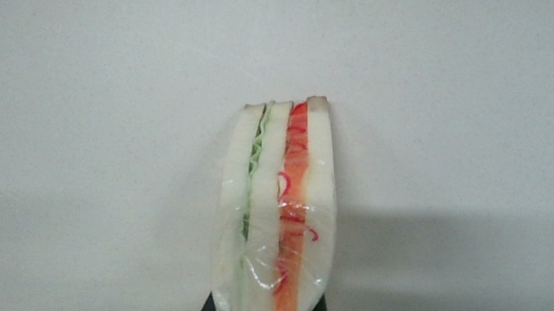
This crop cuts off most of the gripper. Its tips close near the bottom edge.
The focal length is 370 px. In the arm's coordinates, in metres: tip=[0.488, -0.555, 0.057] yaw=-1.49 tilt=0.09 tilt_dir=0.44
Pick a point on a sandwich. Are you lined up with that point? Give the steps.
Sandwich: pixel (275, 239)
Where the gripper would land: (269, 304)
Offset right in the picture ~ 0.005 m
Offset up in the picture ~ 0.034 m
Picture right, in the arm's axes = (cos(yaw), sin(yaw)) = (cos(-1.49), sin(-1.49)) = (0.081, -0.997)
Picture up, in the arm's axes = (-sin(yaw), cos(yaw)) = (0.997, 0.081)
Move = offset right * picture right + offset up * picture up = 0.005 * (0.081, -0.997) + 0.034 * (0.997, 0.081) = (0.034, -0.002) m
New position = tip + move = (0.488, -0.555) + (0.034, -0.002) = (0.522, -0.557) m
Length of the move = sqrt(0.034**2 + (-0.002)**2) = 0.034 m
Lined up (within 0.02 m)? 0.034 >= 0.02, so no
